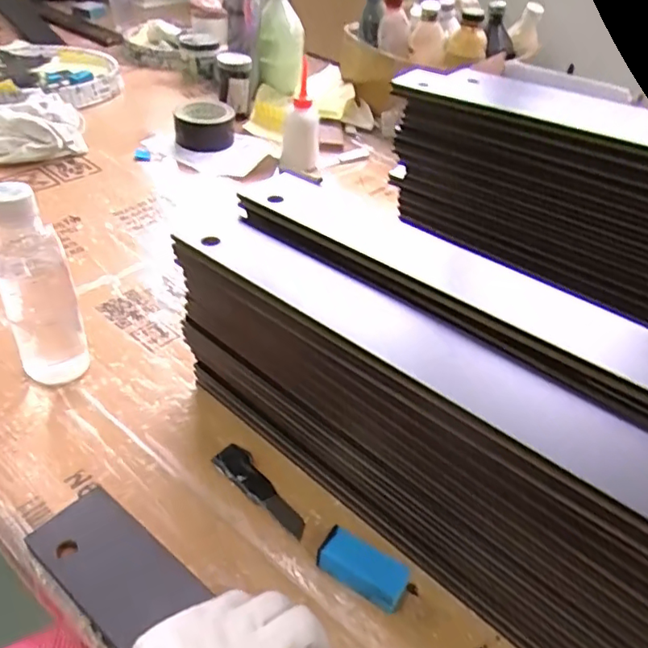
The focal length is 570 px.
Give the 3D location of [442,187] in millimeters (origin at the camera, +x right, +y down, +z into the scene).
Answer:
(130, -150, 624)

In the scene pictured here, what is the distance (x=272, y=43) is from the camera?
96.3cm

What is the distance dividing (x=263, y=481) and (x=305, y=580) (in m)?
0.09

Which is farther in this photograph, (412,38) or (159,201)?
(412,38)

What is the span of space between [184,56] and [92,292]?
1.982 feet

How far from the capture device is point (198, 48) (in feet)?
3.39

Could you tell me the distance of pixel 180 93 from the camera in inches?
41.37

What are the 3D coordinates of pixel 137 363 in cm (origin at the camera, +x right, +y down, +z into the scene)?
(-18.0, 3.8, 54.9)

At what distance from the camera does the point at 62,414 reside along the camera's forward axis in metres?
0.50

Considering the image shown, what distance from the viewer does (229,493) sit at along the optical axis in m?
0.45

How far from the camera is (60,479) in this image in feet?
1.46

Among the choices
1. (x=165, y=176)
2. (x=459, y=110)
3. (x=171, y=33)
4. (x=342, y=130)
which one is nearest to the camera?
(x=459, y=110)

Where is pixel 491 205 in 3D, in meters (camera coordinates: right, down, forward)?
(0.185, -0.131, 0.629)

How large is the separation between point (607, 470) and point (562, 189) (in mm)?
319

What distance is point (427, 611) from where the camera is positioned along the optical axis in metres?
0.40

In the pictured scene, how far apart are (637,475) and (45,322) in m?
0.49

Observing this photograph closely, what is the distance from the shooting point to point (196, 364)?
0.54m

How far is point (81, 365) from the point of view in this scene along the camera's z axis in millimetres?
534

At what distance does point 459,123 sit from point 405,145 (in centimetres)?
5.7

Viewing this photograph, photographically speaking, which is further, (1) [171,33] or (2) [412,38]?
(1) [171,33]

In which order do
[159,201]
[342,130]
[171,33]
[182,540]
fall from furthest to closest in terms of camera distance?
[171,33]
[342,130]
[159,201]
[182,540]

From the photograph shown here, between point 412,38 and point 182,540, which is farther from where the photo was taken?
point 412,38

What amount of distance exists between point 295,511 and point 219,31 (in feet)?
3.20
